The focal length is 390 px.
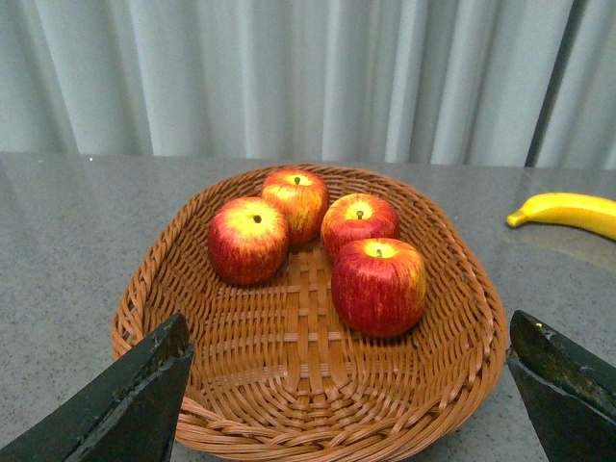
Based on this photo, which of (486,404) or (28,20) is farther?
(28,20)

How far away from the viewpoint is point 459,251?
0.286 metres

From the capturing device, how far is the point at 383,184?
16.14 inches

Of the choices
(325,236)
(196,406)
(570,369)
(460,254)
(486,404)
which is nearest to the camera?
(570,369)

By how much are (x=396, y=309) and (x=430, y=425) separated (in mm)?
93

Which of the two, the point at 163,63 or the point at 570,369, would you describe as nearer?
the point at 570,369

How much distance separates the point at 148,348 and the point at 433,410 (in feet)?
0.461

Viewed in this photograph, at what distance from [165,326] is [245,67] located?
58.0 centimetres

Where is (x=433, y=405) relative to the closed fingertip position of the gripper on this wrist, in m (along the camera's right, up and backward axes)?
(0.049, -0.056, -0.074)

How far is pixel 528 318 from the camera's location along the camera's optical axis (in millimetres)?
93

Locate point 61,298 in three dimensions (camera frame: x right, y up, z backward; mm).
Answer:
(-218, -55, -337)

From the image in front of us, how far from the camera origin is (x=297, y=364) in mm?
262

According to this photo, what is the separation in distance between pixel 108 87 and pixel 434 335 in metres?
0.651

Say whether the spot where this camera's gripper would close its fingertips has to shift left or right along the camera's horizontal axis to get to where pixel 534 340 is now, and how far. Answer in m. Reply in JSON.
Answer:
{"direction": "right", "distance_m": 0.044}

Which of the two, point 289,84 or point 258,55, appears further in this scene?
point 289,84

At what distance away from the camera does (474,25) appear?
0.551 m

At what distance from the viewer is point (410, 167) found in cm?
64.1

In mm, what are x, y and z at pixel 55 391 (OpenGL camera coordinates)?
(-169, -103, -254)

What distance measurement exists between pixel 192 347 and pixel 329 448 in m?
0.092

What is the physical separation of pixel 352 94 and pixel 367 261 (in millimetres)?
448

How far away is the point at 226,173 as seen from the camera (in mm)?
603

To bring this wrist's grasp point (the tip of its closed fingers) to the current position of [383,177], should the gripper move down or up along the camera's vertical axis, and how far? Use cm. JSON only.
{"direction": "up", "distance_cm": 8.5}

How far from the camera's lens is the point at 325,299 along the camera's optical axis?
0.322 metres

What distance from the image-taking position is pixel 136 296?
238 millimetres

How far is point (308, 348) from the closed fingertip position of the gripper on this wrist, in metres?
0.183

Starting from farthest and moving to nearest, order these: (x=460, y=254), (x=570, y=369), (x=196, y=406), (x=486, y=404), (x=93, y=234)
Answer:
(x=93, y=234)
(x=460, y=254)
(x=486, y=404)
(x=196, y=406)
(x=570, y=369)

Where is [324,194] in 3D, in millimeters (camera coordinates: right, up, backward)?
(17, 40, -371)
